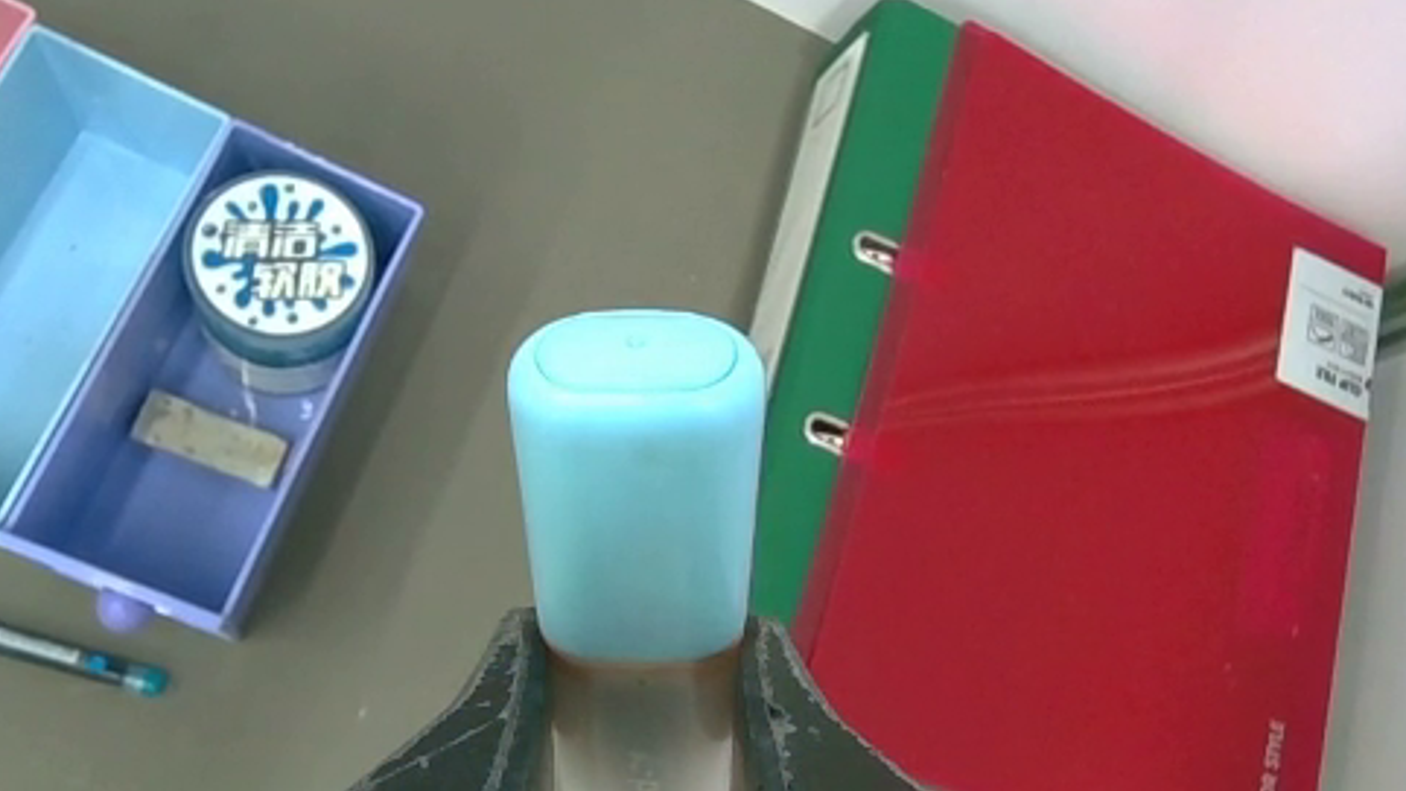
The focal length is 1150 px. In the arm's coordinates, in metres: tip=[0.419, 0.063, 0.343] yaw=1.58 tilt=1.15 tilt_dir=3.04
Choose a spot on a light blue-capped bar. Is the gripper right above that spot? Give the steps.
Light blue-capped bar: at (637, 404)
Spot straight below the gripper: (656, 640)
Error right in the picture ≈ -0.014 m
Error up in the picture ≈ 0.015 m
Picture right, in the arm's axes = (cos(yaw), sin(yaw)) = (cos(1.58), sin(1.58)) = (-0.009, 1.000)
Picture up, in the arm's axes = (-sin(yaw), cos(yaw)) = (-1.000, -0.009)
Move = error right * picture right + error up * picture up = -0.014 * (-0.009, 1.000) + 0.015 * (-1.000, -0.009) = (-0.015, -0.014) m
Target = tip + move = (0.419, 0.063) + (-0.015, -0.014) = (0.404, 0.049) m
Length of the move = sqrt((-0.015)^2 + (-0.014)^2) = 0.021 m
Lined up (within 0.02 m)? 0.021 >= 0.02, so no
